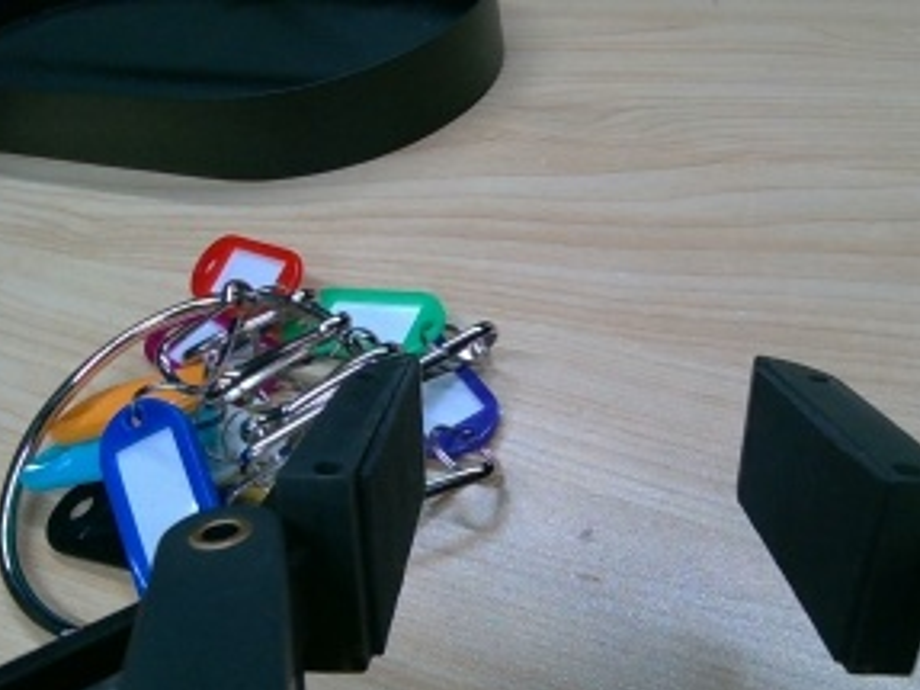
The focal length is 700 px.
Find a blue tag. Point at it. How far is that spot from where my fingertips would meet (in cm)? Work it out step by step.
Where the fingertips would meet: at (583, 425), depth ≈ 11.2 cm
Blue tag: at (152, 460), depth ≈ 13.6 cm
Forward = object depth − fingertip depth = 13.6 − 11.2 = 2.4 cm
Right of the fingertips ≈ -8.3 cm
Down from the fingertips ≈ 0.8 cm
Straight-line distance = √(forward² + right² + down²) = √(2.4² + (-8.3)² + 0.8²) = 8.7 cm
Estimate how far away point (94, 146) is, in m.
0.251
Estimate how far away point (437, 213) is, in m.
0.216
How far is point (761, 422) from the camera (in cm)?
9.7
